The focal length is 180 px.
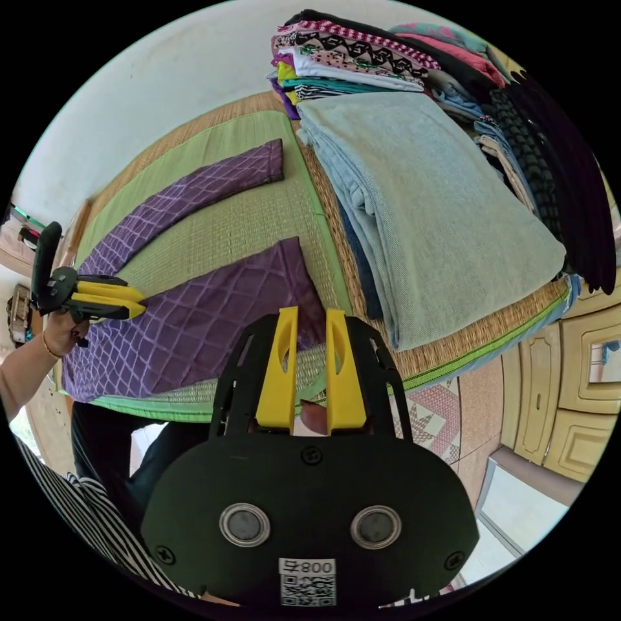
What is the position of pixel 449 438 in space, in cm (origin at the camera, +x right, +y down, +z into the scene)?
(74.1, 64.4, 64.8)

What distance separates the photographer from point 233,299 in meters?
0.209

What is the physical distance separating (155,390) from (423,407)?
97.0 cm

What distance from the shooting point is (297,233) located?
227 mm

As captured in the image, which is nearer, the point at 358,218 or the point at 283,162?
the point at 358,218

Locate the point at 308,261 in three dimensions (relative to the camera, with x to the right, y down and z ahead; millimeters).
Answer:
(-1, -68, 217)

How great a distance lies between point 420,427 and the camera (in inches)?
26.69

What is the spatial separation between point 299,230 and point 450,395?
3.230ft

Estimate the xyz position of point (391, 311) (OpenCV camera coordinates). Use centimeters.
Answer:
(7.7, -0.5, 15.9)

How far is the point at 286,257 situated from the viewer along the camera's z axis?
0.675ft

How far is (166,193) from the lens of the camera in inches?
10.93

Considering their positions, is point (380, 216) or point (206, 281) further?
point (206, 281)

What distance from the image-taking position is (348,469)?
0.041 m

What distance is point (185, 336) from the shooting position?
21.2 centimetres

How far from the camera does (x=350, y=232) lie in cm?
20.6

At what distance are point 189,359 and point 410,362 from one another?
0.902 ft

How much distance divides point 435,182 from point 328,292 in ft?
0.674

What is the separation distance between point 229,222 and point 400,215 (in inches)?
9.49

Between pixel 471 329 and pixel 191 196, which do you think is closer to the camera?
pixel 471 329

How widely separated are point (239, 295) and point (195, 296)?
0.235ft

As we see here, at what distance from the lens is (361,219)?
165 mm
